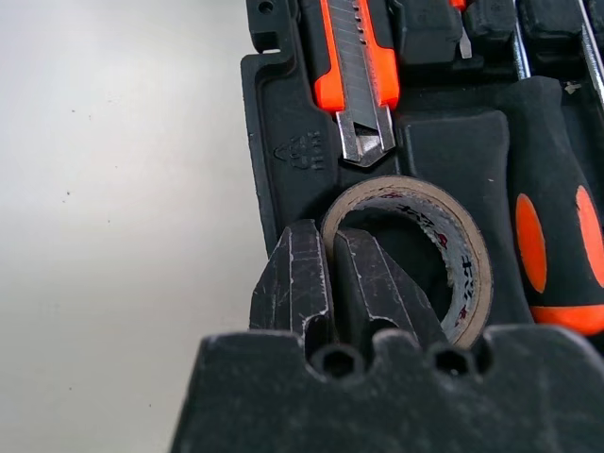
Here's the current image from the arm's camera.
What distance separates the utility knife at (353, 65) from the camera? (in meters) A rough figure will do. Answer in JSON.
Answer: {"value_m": 0.13}
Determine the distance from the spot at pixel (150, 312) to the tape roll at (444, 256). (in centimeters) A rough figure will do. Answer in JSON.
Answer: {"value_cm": 10}
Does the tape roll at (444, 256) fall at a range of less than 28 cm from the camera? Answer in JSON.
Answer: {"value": true}
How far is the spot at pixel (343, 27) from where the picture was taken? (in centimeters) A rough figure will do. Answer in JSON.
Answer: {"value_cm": 13}
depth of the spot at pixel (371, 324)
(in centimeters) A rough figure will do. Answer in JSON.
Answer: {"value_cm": 6}
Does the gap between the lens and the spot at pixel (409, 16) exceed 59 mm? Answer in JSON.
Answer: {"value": true}
